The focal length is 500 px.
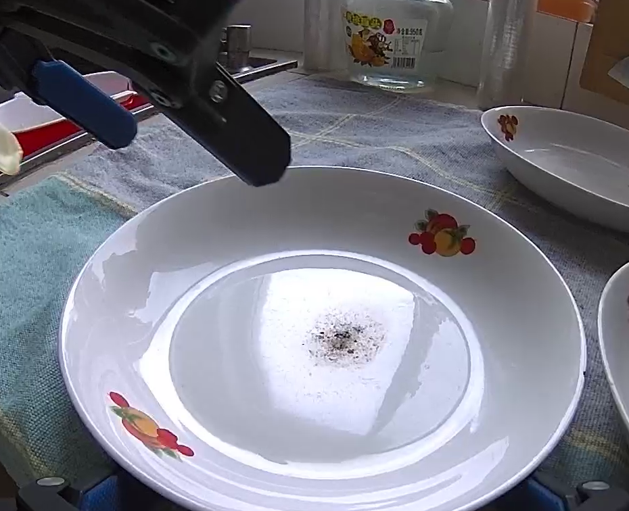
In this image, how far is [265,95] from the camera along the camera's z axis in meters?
0.460

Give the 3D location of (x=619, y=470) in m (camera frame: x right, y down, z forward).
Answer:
(0.104, 0.069, 0.137)

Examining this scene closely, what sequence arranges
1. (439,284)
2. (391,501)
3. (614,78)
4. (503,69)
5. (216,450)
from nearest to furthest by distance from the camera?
(391,501) < (216,450) < (439,284) < (614,78) < (503,69)

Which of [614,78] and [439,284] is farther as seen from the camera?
[614,78]

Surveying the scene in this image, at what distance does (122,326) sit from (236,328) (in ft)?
0.140

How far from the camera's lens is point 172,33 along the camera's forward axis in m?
0.088

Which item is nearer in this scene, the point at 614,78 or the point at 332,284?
the point at 332,284

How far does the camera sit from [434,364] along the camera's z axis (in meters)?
0.173

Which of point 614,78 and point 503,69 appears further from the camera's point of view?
point 503,69

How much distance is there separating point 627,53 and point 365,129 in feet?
0.818

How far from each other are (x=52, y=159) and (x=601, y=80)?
0.467 meters

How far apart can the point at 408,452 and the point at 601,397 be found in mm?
86

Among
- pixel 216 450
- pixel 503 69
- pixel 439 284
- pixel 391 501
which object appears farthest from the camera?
pixel 503 69

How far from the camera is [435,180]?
0.312 meters

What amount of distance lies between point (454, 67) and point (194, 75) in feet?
1.690

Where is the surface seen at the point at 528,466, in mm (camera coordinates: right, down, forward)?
(49, 47, 100)

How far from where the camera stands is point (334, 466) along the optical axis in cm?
13.8

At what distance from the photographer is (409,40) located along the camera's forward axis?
1.513 ft

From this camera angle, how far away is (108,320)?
0.549 ft

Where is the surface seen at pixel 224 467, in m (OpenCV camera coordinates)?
(-0.027, 0.060, 0.134)

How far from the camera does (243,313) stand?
7.62 inches

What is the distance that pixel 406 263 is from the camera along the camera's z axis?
221 mm

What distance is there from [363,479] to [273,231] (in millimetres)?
126
